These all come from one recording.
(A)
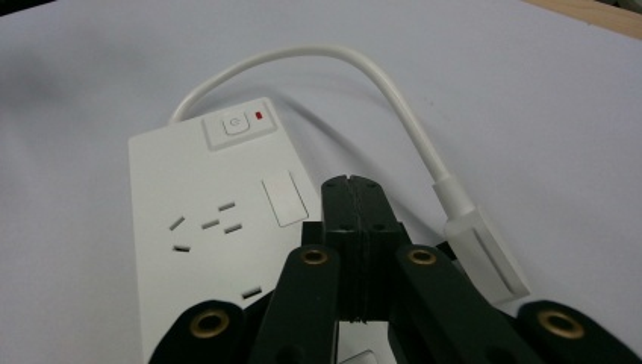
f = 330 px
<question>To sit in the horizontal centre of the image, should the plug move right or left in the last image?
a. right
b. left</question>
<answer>b</answer>
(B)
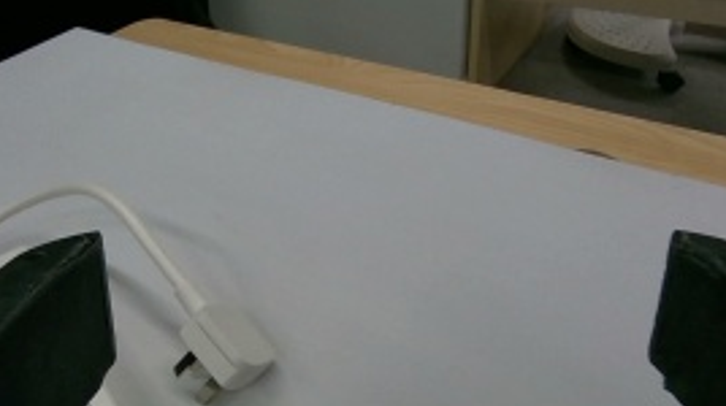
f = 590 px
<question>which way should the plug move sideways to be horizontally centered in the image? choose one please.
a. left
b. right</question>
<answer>b</answer>
